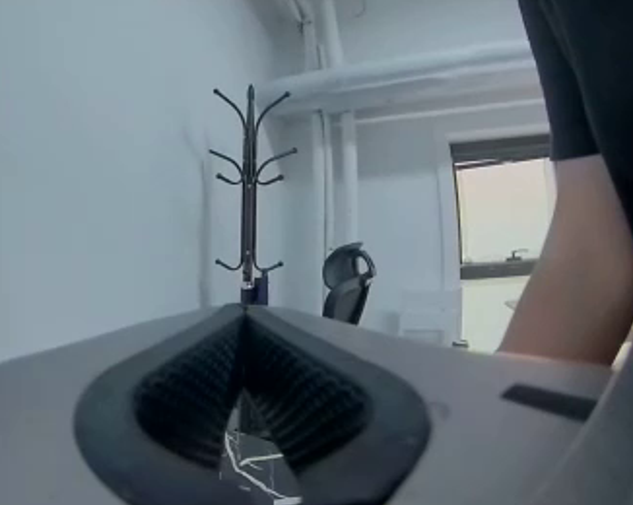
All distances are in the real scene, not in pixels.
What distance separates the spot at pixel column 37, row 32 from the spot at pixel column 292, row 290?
1805 millimetres
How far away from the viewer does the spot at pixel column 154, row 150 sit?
828 millimetres
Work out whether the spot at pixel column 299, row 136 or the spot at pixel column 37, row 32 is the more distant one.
the spot at pixel column 299, row 136
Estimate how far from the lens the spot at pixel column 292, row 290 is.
1926 millimetres
